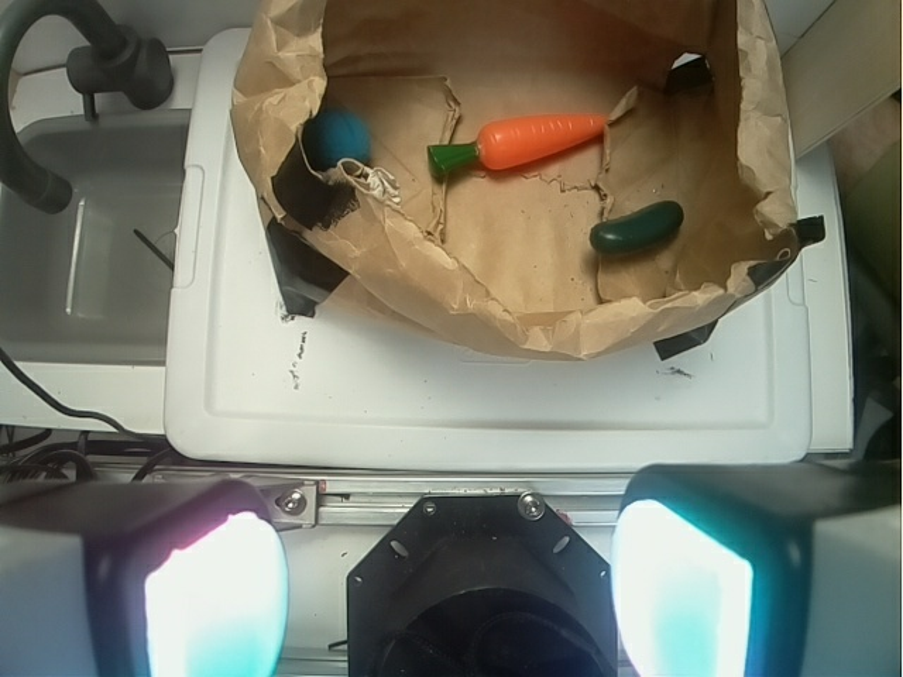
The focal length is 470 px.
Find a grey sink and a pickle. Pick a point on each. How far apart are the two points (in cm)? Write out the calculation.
Grey sink: at (85, 270), depth ≈ 34.7 cm
Pickle: at (638, 229), depth ≈ 25.8 cm
Gap in the image plane ≈ 38.6 cm
Depth gap = 34.7 - 25.8 = 8.9 cm
Straight-line distance = √(gap in the image plane² + depth gap²) = √(38.6² + 8.9²) = 39.6 cm
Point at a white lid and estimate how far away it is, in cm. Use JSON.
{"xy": [466, 395], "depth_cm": 27.6}
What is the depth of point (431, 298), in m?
0.170
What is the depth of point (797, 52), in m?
0.274
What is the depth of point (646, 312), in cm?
16.3
